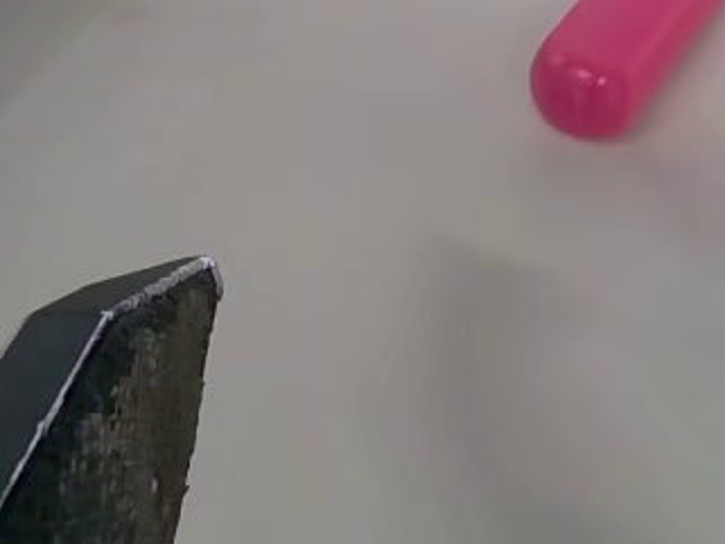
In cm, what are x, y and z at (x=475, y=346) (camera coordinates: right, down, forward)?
(1.8, 1.2, 14.1)

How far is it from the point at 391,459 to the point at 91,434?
0.072 m

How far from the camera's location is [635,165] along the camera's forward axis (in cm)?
15.0

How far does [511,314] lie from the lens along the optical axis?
0.143m

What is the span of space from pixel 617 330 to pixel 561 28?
57mm

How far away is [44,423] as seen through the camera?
63 mm

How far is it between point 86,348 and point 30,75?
0.140 metres

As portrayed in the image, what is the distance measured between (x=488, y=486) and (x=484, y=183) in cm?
5.3

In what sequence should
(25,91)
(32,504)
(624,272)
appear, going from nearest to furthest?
1. (32,504)
2. (624,272)
3. (25,91)

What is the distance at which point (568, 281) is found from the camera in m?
0.143

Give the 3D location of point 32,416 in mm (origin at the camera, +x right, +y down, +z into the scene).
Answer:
(-23, 10, 64)

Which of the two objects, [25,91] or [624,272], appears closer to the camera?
[624,272]

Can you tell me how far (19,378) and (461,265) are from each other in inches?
3.59

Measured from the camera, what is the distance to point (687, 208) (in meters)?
0.144

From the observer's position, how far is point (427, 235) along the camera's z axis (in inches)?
6.01

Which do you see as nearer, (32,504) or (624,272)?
(32,504)

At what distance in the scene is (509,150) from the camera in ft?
0.514

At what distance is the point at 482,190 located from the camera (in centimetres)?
15.4

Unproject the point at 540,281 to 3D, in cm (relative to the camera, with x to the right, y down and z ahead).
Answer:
(2.9, 0.1, 14.4)

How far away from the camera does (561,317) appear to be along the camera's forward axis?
140 mm

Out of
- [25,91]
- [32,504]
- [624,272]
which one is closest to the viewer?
[32,504]
